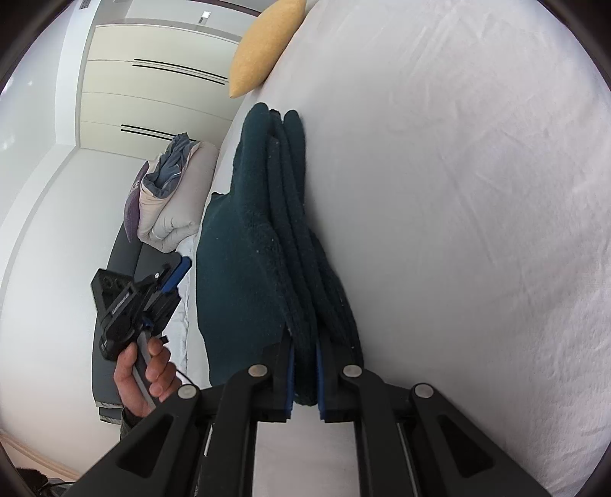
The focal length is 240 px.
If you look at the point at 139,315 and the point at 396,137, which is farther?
the point at 139,315

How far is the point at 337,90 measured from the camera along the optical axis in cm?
15.6

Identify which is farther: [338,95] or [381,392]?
[338,95]

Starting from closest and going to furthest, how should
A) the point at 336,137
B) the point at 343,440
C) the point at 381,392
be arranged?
1. the point at 381,392
2. the point at 343,440
3. the point at 336,137

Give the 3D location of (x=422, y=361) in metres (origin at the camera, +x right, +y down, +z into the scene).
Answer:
(0.040, 0.034, 0.070)

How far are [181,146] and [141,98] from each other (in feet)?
4.242

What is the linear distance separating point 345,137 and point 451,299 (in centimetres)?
11.9

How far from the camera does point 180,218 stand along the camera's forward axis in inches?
46.26

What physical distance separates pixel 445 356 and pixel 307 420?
9.4 cm

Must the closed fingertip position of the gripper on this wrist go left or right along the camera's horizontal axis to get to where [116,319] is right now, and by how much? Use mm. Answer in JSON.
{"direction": "left", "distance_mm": 233}

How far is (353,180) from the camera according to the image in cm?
12.2

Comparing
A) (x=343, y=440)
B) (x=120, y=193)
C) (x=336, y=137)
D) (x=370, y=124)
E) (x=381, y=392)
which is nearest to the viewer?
(x=381, y=392)

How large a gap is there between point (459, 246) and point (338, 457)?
0.110m

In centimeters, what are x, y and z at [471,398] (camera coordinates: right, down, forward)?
(5.1, 4.1, 5.1)

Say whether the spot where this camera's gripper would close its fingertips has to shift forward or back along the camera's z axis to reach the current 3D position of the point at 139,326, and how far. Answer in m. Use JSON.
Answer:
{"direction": "forward", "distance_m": 0.120}

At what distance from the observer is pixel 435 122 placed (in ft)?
0.250

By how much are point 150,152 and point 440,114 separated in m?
3.046

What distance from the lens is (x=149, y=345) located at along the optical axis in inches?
9.65

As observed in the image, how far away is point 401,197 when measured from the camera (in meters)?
0.091

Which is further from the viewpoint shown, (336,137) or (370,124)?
(336,137)

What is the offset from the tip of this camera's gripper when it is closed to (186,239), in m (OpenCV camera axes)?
(-0.749, -0.196, 1.186)

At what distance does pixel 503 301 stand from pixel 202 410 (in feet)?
0.322

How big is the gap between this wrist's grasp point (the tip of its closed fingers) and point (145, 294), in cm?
25.0

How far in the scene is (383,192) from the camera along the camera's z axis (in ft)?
0.332

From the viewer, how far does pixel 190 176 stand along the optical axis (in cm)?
122.1

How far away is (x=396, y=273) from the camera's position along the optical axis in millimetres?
89

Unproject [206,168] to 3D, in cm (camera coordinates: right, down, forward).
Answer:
(-64.1, -61.2, 130.5)
